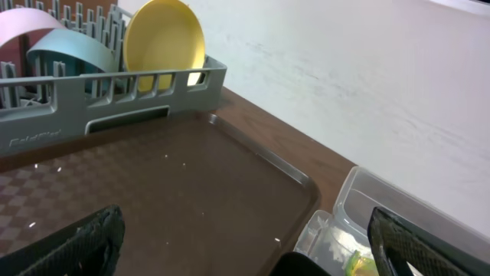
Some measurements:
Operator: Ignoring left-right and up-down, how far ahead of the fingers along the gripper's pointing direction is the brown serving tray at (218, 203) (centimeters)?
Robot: 19.7 centimeters along the approach axis.
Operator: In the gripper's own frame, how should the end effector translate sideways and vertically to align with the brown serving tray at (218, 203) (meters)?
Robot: Shift 0.034 meters left and 0.151 meters down.
